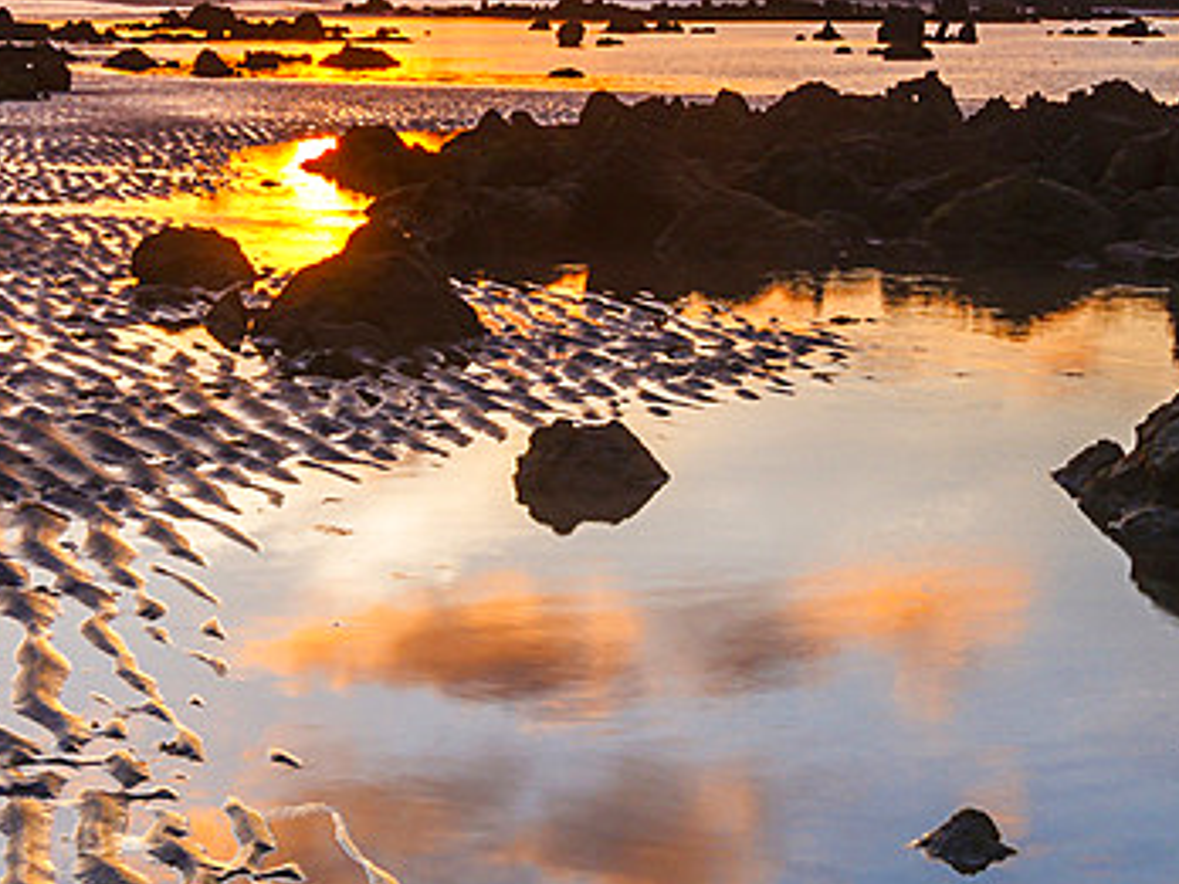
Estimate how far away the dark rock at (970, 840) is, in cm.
776.6
